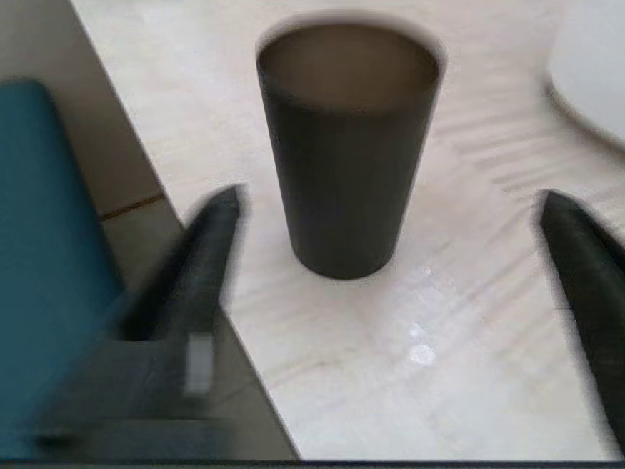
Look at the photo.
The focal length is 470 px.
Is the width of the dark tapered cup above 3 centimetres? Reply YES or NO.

YES

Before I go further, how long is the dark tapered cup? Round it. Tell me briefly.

around 12 centimetres

